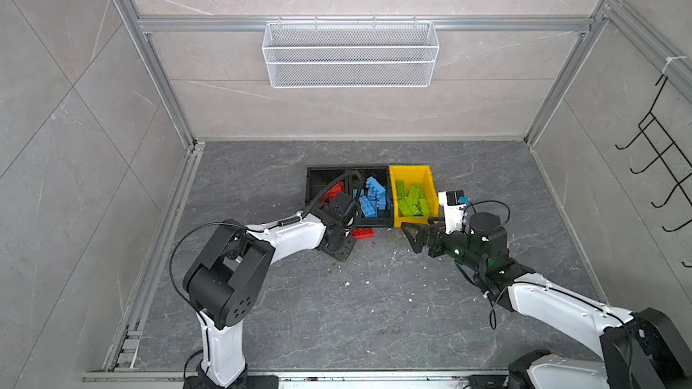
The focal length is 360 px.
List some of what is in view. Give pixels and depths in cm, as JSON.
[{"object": "green long lego brick", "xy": [415, 191], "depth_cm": 105.5}, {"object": "green lego brick", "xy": [409, 206], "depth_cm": 103.4}, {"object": "green lego brick", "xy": [425, 206], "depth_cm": 101.9}, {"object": "yellow plastic bin", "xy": [422, 175], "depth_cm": 107.3}, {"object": "white wire mesh basket", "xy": [295, 59], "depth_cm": 90.3}]
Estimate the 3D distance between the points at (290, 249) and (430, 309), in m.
0.444
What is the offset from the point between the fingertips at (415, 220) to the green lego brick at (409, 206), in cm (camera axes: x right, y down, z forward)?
1.6, -1.8, 17.5
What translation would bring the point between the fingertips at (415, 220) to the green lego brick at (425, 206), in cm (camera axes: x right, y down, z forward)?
6.0, -1.8, 16.0
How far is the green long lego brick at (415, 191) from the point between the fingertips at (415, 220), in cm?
20.9
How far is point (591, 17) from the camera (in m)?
0.933
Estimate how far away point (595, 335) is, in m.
0.472
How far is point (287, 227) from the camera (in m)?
0.608
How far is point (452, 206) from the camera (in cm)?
76.4
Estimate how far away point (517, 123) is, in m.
1.225
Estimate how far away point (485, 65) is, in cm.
105.6
